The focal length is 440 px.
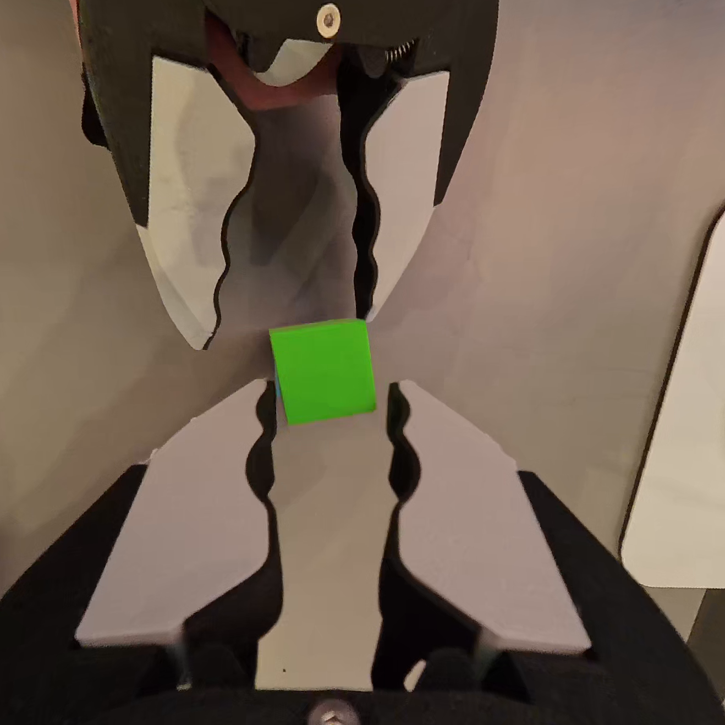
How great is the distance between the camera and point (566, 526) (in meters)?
0.079

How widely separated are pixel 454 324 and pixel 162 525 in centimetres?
18.3

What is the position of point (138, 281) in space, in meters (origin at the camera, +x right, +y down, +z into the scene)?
(-0.102, -0.034, 0.198)

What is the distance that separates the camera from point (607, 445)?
257 mm

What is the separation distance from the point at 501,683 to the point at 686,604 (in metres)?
0.314

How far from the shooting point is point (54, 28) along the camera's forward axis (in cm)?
18.4

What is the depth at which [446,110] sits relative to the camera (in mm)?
147

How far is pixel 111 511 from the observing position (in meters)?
0.074

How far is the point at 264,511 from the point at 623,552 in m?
0.269

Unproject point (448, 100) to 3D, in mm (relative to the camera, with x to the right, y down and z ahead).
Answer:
(24, -74, 145)

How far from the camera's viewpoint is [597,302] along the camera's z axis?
0.246 meters

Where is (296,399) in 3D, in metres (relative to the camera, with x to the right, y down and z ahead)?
(-0.019, 0.012, 0.119)

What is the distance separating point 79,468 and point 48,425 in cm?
2.4

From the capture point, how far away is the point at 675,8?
236mm

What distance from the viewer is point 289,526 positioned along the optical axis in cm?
22.4

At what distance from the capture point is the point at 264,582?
64mm

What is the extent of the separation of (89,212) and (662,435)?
31.1cm
